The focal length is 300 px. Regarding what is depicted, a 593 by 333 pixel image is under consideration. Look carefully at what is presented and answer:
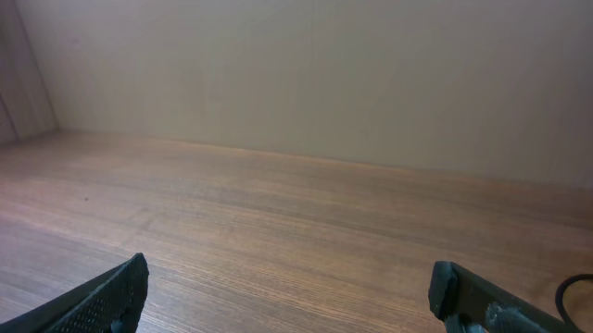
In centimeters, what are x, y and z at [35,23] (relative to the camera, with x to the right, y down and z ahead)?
(-68.8, -38.0, 79.5)

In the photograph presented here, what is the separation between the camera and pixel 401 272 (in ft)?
1.145

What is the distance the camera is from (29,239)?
1.381 feet

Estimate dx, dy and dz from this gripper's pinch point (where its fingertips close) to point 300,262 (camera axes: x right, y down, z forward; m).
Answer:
(0.009, 0.084, 0.274)

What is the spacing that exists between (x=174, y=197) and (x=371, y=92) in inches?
16.02

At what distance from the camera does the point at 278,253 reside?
38.2cm

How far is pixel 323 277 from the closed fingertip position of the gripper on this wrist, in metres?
0.270

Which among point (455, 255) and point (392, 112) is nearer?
point (455, 255)

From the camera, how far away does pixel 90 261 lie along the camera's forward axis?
37.7 cm

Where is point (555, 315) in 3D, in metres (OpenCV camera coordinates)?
(0.257, 0.148, 0.293)

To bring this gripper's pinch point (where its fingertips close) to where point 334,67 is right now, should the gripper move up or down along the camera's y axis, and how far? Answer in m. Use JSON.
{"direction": "up", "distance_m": 0.224}

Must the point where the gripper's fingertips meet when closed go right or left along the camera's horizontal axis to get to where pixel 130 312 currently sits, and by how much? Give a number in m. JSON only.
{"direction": "left", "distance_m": 0.046}

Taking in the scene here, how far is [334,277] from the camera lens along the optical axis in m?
0.345

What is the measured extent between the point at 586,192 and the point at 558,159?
0.219ft

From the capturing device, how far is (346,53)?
22.05 inches

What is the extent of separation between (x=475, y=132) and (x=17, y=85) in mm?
1135

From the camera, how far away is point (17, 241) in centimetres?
41.5

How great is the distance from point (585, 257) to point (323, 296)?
0.326 metres

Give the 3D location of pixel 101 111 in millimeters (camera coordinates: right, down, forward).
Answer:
(-542, -154, 841)

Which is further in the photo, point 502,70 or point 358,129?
point 358,129

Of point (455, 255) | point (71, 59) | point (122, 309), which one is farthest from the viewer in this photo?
point (71, 59)

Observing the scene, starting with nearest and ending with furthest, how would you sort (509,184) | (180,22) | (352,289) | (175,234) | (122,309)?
(122,309) < (352,289) < (175,234) < (509,184) < (180,22)

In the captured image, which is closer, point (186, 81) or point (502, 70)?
point (502, 70)

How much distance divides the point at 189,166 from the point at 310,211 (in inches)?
11.83

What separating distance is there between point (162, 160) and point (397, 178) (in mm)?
501

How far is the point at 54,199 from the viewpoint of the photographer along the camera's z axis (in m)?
0.520

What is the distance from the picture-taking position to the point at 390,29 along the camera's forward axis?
52.0 cm
